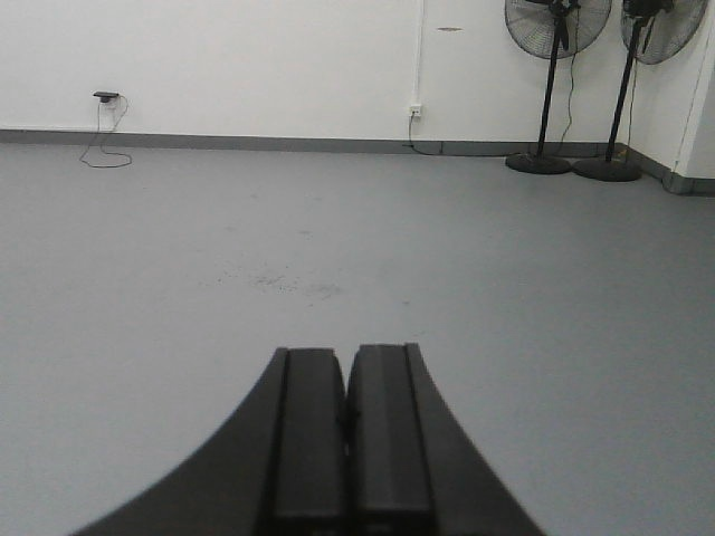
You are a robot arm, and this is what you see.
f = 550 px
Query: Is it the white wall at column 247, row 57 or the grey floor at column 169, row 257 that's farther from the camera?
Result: white wall
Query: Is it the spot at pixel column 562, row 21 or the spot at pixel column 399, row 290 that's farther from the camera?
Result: spot at pixel column 562, row 21
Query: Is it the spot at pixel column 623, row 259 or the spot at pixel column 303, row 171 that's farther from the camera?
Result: spot at pixel column 303, row 171
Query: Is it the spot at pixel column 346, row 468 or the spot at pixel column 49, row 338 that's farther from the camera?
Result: spot at pixel column 49, row 338
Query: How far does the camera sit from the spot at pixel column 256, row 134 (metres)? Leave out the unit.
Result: 3.68
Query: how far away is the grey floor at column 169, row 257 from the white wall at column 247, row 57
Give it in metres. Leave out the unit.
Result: 1.77
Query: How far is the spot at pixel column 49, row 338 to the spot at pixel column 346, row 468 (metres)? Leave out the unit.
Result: 1.82
